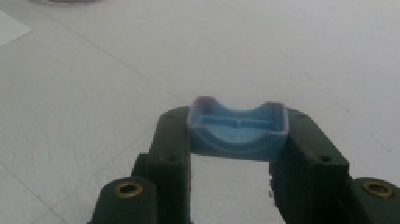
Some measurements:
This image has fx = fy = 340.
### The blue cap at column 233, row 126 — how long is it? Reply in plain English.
Approximately 2.7 cm.

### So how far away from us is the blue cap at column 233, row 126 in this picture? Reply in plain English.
Around 9.4 cm.

